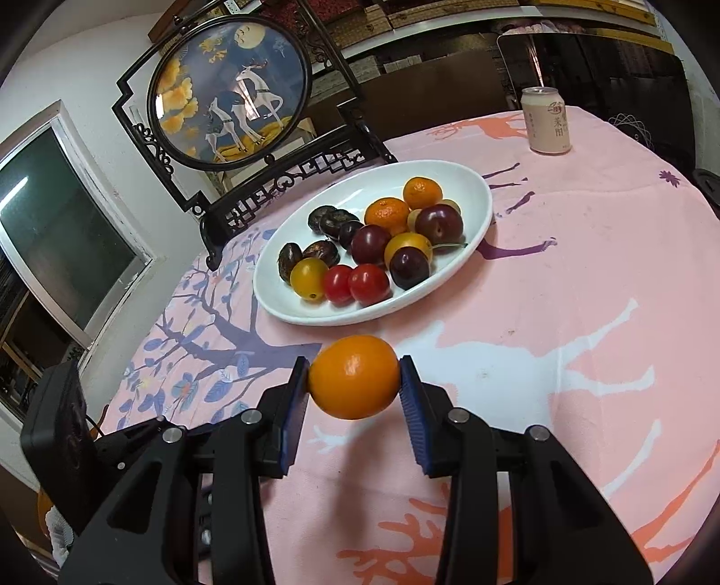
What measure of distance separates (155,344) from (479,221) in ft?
1.672

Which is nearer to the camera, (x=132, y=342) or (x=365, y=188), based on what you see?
(x=365, y=188)

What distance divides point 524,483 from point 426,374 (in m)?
0.114

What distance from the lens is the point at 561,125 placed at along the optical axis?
23.2 cm

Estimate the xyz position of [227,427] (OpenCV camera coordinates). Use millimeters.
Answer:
(-39, 40, 70)

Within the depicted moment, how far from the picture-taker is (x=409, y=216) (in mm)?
249

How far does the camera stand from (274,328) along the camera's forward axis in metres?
0.266

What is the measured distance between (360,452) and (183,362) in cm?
28.1

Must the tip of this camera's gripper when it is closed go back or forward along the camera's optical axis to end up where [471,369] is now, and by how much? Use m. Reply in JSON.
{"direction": "forward", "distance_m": 0.026}

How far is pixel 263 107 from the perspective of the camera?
0.380 m

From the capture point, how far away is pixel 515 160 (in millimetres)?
288

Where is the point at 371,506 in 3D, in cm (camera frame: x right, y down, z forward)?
(0.9, 11.8, 12.1)

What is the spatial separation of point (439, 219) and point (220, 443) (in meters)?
0.201

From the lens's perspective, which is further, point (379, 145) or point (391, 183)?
point (379, 145)

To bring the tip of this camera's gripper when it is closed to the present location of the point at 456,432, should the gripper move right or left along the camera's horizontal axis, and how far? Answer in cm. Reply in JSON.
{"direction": "right", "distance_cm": 2.8}

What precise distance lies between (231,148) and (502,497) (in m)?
0.564

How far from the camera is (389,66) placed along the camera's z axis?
0.846 meters

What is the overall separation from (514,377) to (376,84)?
1.165m

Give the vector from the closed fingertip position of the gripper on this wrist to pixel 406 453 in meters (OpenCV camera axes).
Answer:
(0.027, 0.054, 0.008)

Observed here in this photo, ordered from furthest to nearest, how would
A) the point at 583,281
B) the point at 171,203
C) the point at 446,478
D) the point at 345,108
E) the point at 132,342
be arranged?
the point at 171,203 → the point at 132,342 → the point at 345,108 → the point at 583,281 → the point at 446,478

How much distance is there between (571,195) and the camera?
0.663 ft

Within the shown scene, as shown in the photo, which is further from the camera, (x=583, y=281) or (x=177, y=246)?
(x=177, y=246)

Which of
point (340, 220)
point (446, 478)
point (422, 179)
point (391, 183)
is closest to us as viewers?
point (446, 478)

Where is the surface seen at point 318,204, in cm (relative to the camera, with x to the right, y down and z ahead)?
(-5.1, -12.1, 36.2)

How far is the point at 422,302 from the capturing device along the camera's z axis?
0.209 m

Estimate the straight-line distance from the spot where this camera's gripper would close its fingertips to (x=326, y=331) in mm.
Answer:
105

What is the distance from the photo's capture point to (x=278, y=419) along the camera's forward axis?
7.8cm
